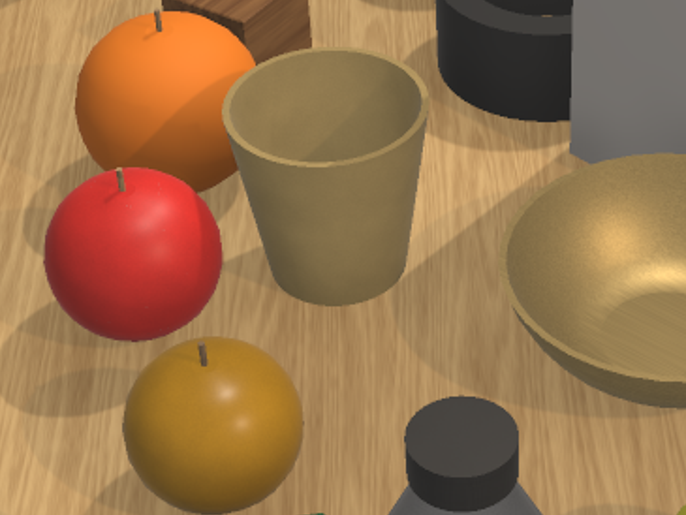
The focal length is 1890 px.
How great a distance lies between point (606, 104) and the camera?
32.32 inches

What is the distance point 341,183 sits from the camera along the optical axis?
0.73 m

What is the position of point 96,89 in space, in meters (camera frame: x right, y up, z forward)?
(-0.105, 0.071, 0.808)

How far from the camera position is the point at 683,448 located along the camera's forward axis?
2.329ft

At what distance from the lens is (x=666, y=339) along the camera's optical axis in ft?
2.46

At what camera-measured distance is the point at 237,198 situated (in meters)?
0.85

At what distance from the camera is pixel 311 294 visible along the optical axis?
0.78 metres

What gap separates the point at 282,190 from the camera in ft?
2.42

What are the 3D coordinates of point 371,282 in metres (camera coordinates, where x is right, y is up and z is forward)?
(0.012, -0.010, 0.780)

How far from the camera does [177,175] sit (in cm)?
81.3

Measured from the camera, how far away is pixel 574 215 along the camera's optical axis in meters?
0.77
